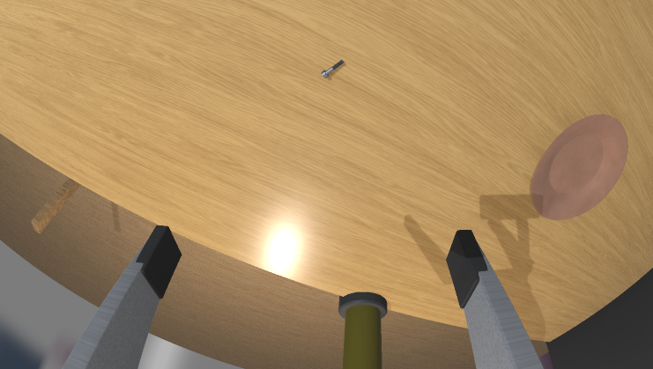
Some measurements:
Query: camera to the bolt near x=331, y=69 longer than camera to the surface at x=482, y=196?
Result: no
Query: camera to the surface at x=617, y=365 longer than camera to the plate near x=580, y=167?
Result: yes
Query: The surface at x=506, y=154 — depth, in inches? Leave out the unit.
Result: 12.2
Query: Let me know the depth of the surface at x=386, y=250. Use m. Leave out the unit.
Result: 0.426
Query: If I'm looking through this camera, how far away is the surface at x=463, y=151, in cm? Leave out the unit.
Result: 31.4
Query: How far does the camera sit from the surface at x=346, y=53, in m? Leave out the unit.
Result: 0.263
